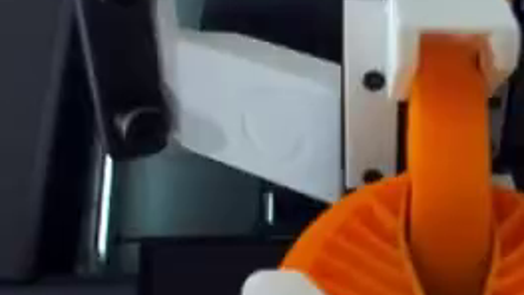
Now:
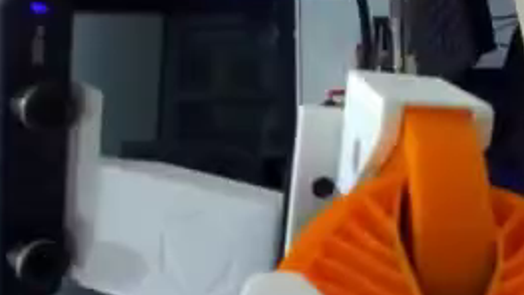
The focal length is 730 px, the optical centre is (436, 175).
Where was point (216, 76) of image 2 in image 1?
out of view
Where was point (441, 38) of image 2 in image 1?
out of view
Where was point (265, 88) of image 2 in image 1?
out of view
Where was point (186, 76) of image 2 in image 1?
out of view
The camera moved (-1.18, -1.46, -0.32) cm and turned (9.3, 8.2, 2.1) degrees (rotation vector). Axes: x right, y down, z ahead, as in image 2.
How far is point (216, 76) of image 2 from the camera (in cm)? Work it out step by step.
Same point in image 1: out of view, so can't triangulate
Depth ≈ 341.3 cm
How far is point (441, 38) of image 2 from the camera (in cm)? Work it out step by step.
Same point in image 1: out of view, so can't triangulate
Depth ≈ 89.2 cm
